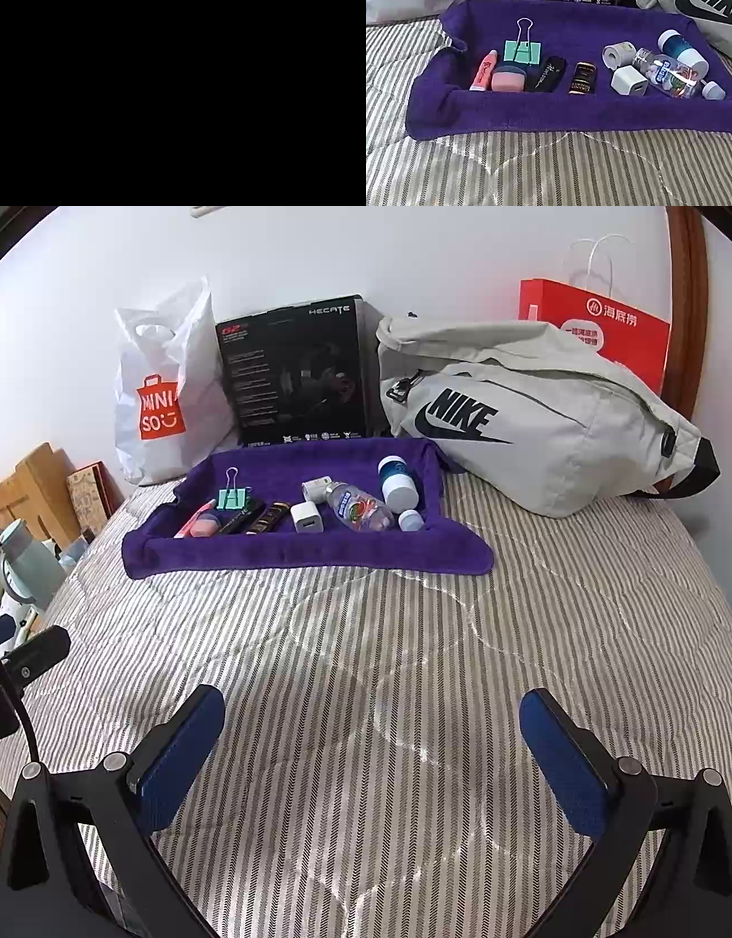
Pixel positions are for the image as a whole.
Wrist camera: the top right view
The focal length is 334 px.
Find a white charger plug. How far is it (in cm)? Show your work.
Position in the image: (630, 81)
Edges: (611, 80), (646, 80)
Size in pixels = 646 - 611 = 35 px
Real size ≈ 3.8 cm
Depth = focal length * real size / size in pixels = 334 * 3.8 / 35 = 36.3 cm
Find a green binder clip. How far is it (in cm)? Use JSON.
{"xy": [522, 49], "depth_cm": 38.2}
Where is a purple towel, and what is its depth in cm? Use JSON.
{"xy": [586, 111], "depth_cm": 30.4}
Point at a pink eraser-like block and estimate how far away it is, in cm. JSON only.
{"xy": [508, 79], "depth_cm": 33.7}
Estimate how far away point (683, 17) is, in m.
0.44
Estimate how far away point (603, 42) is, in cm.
43.5
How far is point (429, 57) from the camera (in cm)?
39.7
